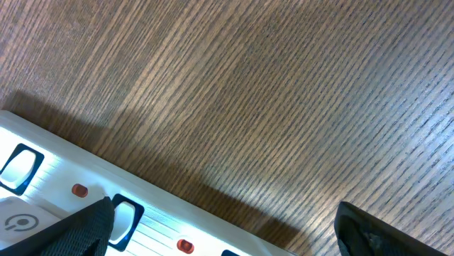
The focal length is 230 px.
Q1. Is the rocker switch @ (127, 217) to the gripper's left or to its right? Tell me briefly.
A1. From what I can see, left.

Q2. Looking at this frame, how far are the fingertips from the white socket strip @ (64, 180)? Tell me briefly.
A2. Looks like 0.076 metres.

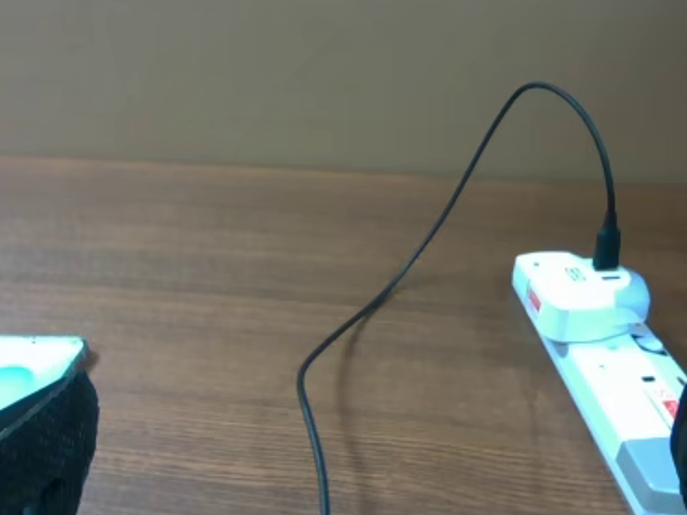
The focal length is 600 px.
Q3. Is the strip @ (612, 366) to the gripper's left or to its right? Tell me briefly.
A3. From what I can see, right.

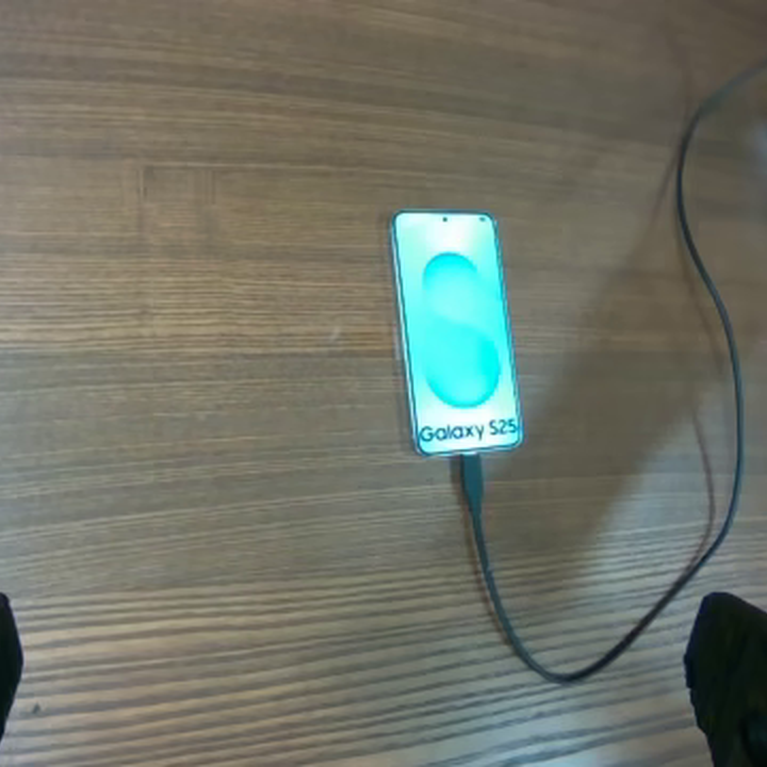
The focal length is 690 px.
Q4. Is the phone @ (454, 337) to the gripper's left or to its right? Tell me briefly.
A4. From what I can see, right.

